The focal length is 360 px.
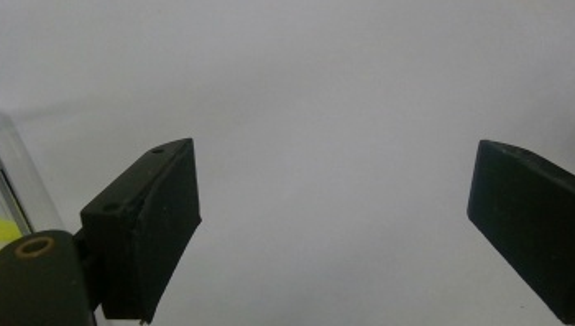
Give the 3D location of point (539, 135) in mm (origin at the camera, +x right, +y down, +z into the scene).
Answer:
(227, -24, 311)

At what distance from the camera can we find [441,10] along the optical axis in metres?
0.319

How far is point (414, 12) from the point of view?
30.9cm

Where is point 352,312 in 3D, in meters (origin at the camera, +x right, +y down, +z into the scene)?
(0.039, 0.089, 0.214)

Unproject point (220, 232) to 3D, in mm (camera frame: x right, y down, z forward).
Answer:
(-38, 40, 206)

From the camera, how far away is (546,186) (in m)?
0.076

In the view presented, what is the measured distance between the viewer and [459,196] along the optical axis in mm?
264

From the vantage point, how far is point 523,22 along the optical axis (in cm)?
35.3

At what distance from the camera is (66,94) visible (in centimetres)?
20.4

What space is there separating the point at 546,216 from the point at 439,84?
0.239 metres

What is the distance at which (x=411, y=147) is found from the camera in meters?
0.264

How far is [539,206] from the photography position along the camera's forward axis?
0.078 meters

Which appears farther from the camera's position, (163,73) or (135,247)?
(163,73)

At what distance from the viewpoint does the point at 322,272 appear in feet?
0.710

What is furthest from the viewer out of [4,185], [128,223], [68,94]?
[68,94]

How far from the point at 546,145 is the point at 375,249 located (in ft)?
0.670

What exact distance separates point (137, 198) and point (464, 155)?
0.876ft

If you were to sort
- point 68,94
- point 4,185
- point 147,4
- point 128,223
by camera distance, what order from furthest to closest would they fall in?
point 147,4
point 68,94
point 4,185
point 128,223

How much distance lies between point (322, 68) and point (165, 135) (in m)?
0.122

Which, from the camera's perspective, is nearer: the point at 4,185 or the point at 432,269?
the point at 4,185

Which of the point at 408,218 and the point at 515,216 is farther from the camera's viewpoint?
the point at 408,218
